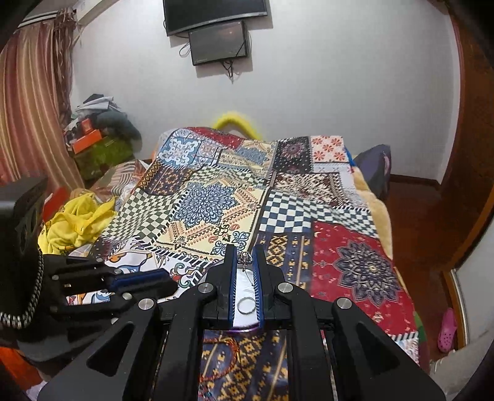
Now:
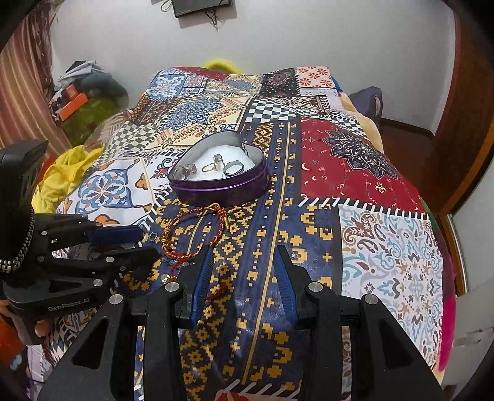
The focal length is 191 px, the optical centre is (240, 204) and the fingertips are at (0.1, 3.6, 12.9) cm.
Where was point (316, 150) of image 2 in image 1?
[325, 278]
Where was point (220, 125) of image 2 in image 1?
[234, 232]
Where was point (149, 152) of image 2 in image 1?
[161, 249]
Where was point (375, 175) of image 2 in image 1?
[376, 303]
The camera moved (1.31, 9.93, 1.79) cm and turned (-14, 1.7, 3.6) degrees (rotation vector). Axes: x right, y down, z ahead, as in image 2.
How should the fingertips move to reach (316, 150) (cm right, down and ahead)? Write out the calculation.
Same point in image 1: (325, 278)
Lens distortion: too large to triangulate
Estimated depth ≈ 21.4 cm
Right of the camera ≈ 9.2 cm
Down from the camera ≈ -6.6 cm
From the fingertips = (right, down, depth) - fingertips = (9.2, -6.6, 21.4) - (0.1, 3.6, 12.9) = (9.1, -10.2, 8.5) cm
Between the fingers? no
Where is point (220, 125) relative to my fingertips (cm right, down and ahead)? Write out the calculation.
Same point in image 1: (234, 232)
Lens distortion: too large to triangulate
Estimated depth ≈ 29.2 cm
Right of the camera ≈ -3.2 cm
Down from the camera ≈ -12.9 cm
From the fingertips = (right, down, depth) - fingertips = (-3.2, -12.9, 29.2) - (0.1, 3.6, 12.9) = (-3.3, -16.5, 16.3) cm
Between the fingers? no
